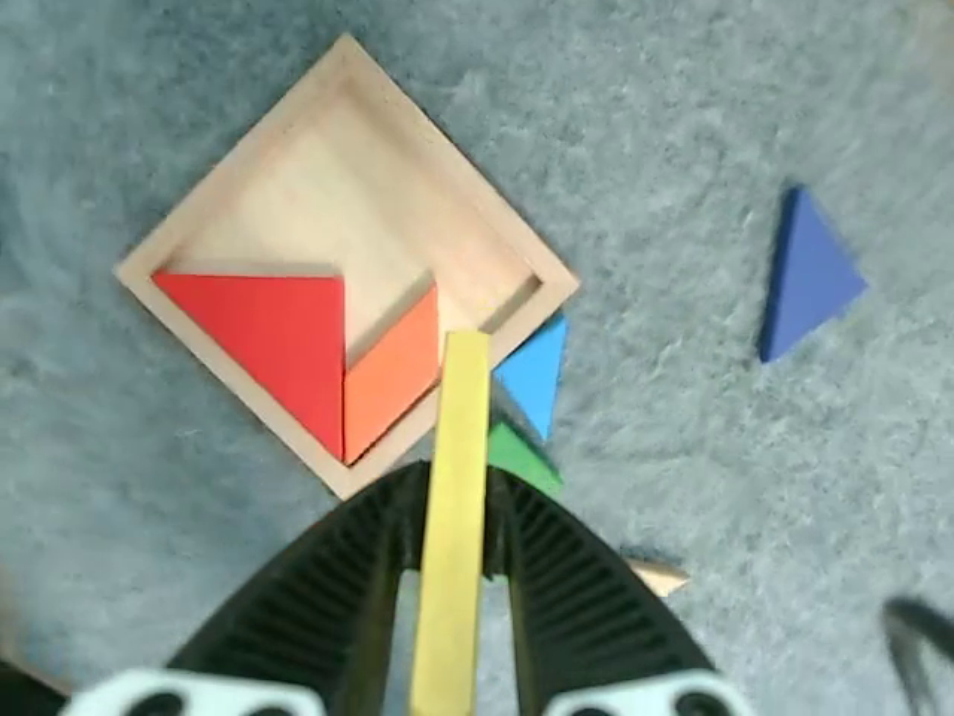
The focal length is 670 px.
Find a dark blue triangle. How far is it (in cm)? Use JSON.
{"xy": [816, 282], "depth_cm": 25.5}
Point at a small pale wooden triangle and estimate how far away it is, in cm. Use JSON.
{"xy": [667, 581], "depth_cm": 26.5}
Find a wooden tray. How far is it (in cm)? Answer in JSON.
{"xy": [346, 185], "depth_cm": 24.7}
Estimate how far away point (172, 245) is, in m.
0.239
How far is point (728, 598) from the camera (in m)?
0.276
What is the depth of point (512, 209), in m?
0.246
